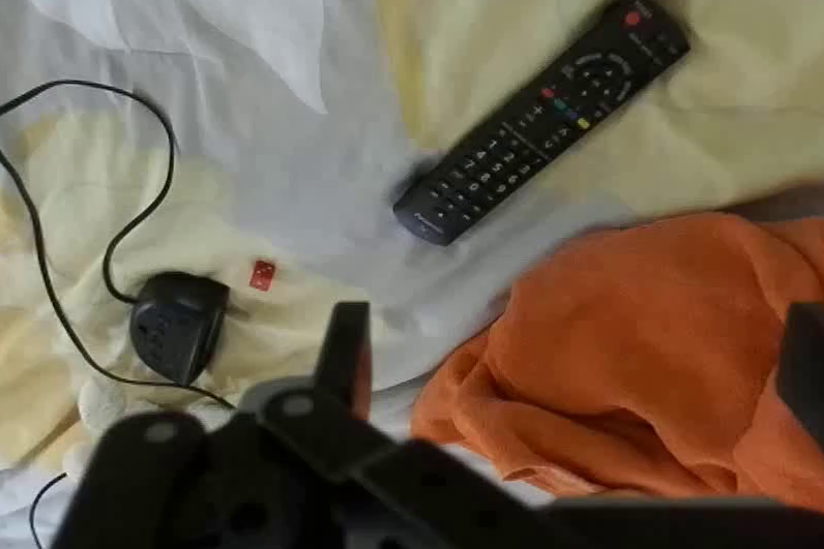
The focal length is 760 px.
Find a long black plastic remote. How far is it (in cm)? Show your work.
Location: (540, 119)
Edges: (405, 227), (668, 10)
Span in the image = √((668 - 405)² + (227 - 10)²) = 341 px
True span ≈ 21.2 cm
Depth = focal length · true span / span in the image = 760 · 21.2 / 341 = 47.2 cm
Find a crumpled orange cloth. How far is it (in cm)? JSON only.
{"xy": [649, 317], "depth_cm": 44.8}
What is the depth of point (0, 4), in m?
0.51
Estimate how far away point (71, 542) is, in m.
0.09
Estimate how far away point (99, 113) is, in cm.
54.7
